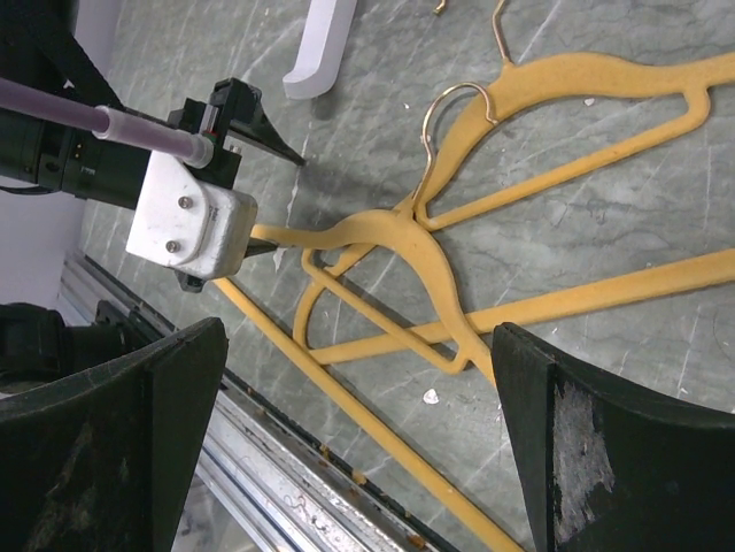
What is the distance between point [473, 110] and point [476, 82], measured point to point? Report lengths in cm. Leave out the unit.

2

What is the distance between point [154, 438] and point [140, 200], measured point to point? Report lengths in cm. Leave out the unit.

13

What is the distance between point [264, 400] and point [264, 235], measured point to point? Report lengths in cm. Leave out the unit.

14

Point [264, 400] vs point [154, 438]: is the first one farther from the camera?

yes

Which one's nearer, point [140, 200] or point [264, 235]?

point [140, 200]

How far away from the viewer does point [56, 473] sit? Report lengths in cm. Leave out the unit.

7

